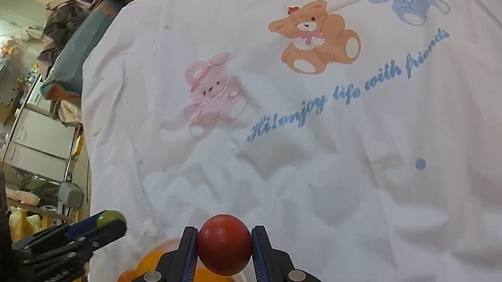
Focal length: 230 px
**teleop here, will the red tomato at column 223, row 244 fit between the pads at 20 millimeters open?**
nope

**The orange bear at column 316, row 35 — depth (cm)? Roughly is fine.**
23 centimeters

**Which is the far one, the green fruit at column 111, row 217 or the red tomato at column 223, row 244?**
the green fruit

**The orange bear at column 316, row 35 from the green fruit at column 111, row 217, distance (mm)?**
318 millimeters

